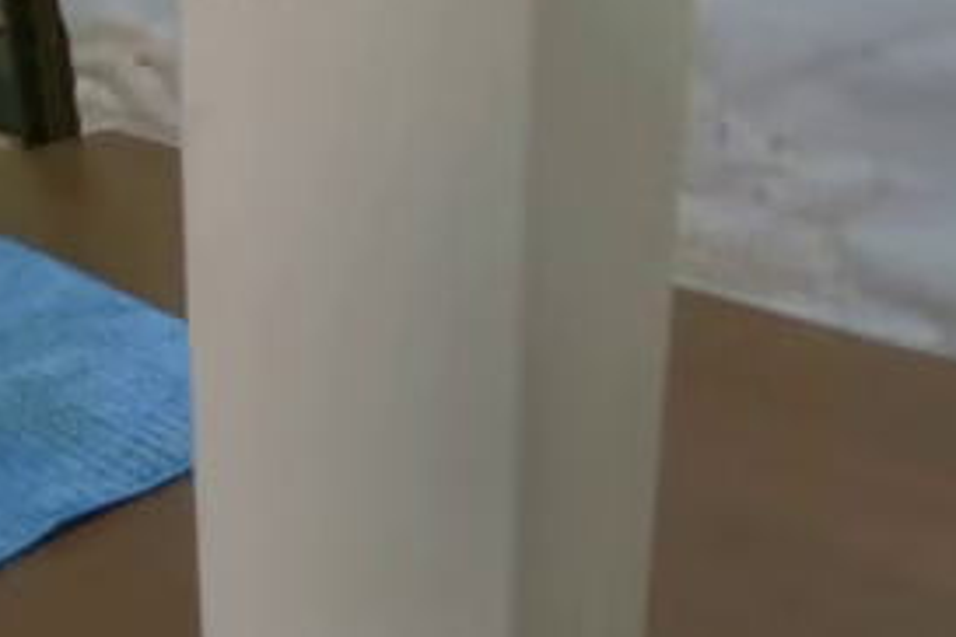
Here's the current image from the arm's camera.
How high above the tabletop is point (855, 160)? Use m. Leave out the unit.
0.076
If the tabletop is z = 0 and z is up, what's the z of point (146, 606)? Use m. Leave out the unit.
0.000
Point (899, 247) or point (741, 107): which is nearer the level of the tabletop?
point (899, 247)
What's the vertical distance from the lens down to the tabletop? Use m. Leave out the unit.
0.234
